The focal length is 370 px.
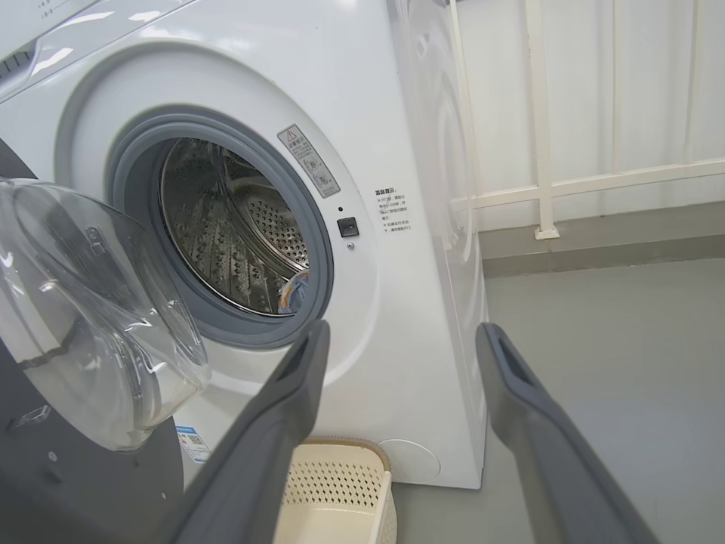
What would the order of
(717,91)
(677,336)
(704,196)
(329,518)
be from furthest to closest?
(704,196)
(717,91)
(677,336)
(329,518)

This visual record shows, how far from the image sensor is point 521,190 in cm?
107.1

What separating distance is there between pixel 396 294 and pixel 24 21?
52.6 cm

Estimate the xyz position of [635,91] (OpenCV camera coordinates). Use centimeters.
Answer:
(73.3, -48.7, 91.3)

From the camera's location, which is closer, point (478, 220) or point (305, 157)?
point (305, 157)

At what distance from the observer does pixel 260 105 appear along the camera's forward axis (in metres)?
0.383

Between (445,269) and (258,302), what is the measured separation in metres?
0.392

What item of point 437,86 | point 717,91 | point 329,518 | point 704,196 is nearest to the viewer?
point 437,86

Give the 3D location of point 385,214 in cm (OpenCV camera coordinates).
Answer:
(2.5, -5.8, 37.7)

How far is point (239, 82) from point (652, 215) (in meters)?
1.246

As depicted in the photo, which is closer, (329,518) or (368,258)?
(368,258)

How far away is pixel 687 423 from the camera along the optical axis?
0.533 metres

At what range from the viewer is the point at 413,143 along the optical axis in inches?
13.51

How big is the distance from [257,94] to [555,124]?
0.944m

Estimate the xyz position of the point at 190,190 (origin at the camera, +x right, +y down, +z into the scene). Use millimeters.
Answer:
(-293, -140, 657)

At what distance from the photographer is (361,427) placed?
20.94 inches

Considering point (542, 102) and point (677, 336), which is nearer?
point (677, 336)

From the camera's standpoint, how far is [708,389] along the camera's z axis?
0.574 m

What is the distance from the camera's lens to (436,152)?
41.7cm

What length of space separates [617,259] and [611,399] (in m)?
0.547

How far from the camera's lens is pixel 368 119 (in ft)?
1.119

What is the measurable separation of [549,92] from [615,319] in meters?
0.642

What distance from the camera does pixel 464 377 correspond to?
460mm
